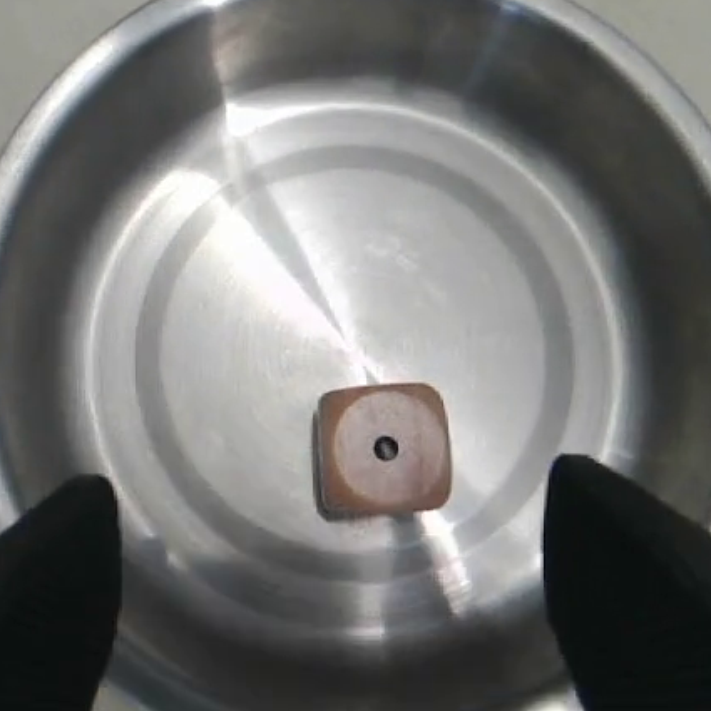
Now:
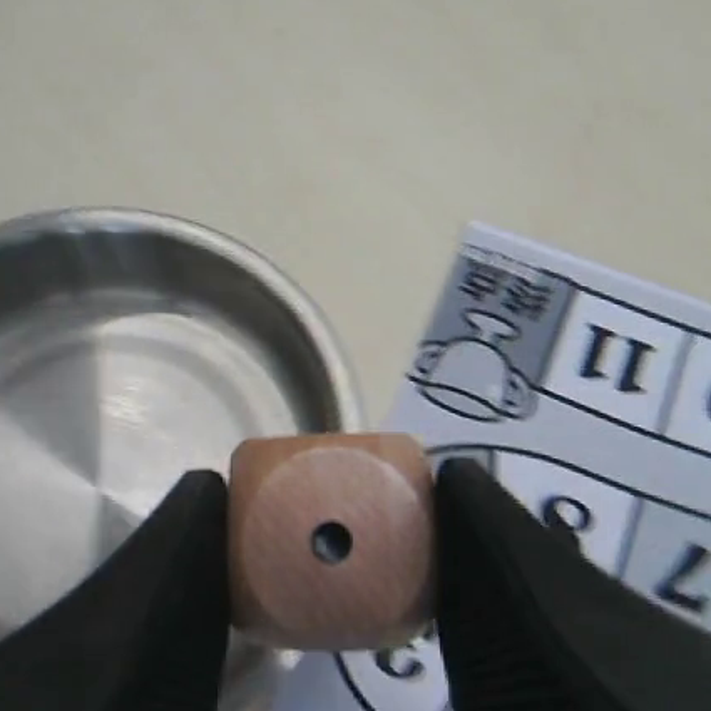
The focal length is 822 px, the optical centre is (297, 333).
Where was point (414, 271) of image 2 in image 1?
out of view
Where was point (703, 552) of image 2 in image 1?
out of view
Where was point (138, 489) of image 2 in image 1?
[396, 358]
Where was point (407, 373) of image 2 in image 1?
out of view
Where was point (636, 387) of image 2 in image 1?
out of view
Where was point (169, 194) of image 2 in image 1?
out of view
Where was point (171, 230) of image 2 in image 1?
[527, 5]
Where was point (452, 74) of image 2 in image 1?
out of view
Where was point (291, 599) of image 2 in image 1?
on the gripper
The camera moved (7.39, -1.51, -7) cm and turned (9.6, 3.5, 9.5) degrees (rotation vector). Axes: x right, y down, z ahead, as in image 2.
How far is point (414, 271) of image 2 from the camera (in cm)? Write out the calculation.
Same point in image 1: out of view, so can't triangulate
Depth by eye ≈ 32.5 cm
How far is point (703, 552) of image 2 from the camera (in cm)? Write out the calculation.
Same point in image 1: out of view, so can't triangulate
Depth by eye ≈ 29.1 cm
